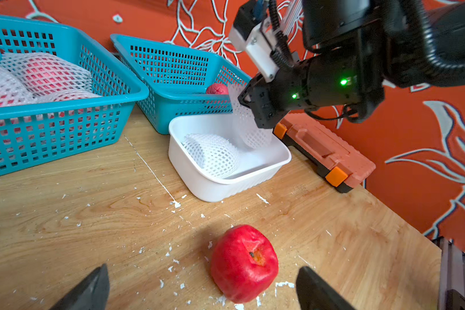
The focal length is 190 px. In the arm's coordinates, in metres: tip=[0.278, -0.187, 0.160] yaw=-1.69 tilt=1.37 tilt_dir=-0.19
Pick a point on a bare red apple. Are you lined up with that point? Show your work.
Bare red apple: at (244, 262)
Going straight down, the gripper lands: below the image
Gap right in the image ≈ 0.069 m
Gap up in the image ≈ 0.054 m
Image right, in the arm's axes = (cos(yaw), sin(yaw)) = (cos(-1.69), sin(-1.69)) = (-0.119, -0.993)
Image up, in the arm's axes = (-sin(yaw), cos(yaw)) = (0.993, -0.119)
Move = gap right × image right + gap up × image up = 0.069 × (-0.119, -0.993) + 0.054 × (0.993, -0.119) = (0.045, -0.075) m
Goal = tip + move = (0.278, -0.187) + (0.045, -0.075) = (0.323, -0.262) m
Length of the move = √(0.045² + (-0.075)²) = 0.087 m
Lined up (within 0.02 m)? 0.087 ≥ 0.02, so no
